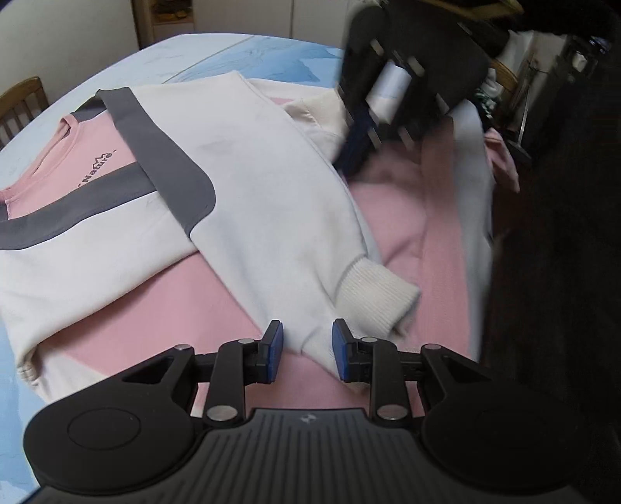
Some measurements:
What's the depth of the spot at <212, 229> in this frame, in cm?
18.6 centimeters.
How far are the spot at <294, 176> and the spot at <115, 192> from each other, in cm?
16.5 centimeters.
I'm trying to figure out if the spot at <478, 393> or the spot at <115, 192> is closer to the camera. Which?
The spot at <478, 393>.
